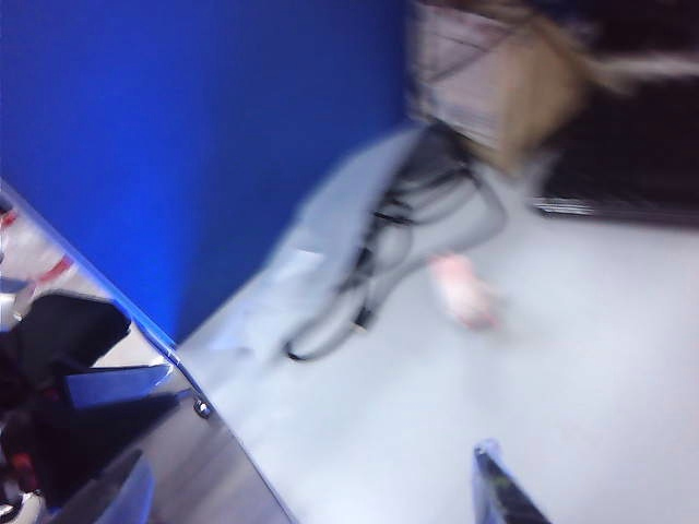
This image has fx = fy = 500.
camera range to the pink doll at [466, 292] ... 0.320 metres
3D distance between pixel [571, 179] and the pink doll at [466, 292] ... 0.145 metres
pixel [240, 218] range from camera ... 0.497 metres
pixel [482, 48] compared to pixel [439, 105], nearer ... Pixel [482, 48]
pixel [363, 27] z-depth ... 0.490 metres
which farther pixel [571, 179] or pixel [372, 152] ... Pixel [372, 152]
